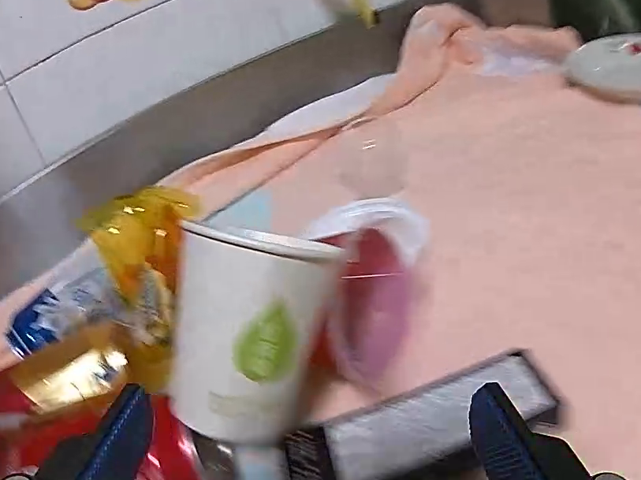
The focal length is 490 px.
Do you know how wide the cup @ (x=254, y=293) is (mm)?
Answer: 57 millimeters
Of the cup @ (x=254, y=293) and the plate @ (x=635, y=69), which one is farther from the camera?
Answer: the plate
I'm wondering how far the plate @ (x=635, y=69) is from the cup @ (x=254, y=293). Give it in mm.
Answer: 549 millimeters
